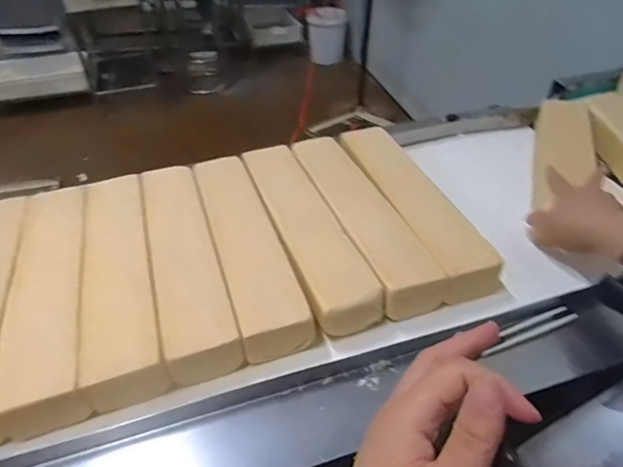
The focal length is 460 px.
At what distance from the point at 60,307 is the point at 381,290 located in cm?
34.0

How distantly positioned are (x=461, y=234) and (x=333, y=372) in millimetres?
222

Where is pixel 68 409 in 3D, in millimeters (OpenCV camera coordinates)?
(-230, 166, 441)

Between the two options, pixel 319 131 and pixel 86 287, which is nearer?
pixel 86 287

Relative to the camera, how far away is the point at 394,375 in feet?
1.546

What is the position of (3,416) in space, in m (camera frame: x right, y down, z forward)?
(-0.267, 0.159, 0.404)

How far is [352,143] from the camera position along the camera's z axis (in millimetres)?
730

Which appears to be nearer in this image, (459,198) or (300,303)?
(300,303)

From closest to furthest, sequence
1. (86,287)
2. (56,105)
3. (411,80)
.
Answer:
(86,287)
(411,80)
(56,105)

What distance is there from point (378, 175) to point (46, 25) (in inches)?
98.09

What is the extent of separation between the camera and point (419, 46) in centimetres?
210.6

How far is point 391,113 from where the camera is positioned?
2.502 metres

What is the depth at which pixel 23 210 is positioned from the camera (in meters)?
0.613

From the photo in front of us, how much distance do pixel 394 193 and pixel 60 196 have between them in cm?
45.6

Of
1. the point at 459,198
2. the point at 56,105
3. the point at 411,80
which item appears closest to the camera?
the point at 459,198

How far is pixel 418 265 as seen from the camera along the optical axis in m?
0.518

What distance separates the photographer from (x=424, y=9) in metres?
1.928

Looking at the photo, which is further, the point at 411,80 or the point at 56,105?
the point at 56,105

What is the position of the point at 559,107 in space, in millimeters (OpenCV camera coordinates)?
(407, -206, 756)

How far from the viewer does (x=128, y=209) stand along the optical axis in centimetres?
61.5

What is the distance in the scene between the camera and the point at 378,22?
6.988 feet

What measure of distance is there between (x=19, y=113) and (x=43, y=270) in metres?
2.381

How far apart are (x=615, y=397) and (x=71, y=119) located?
272.4 cm
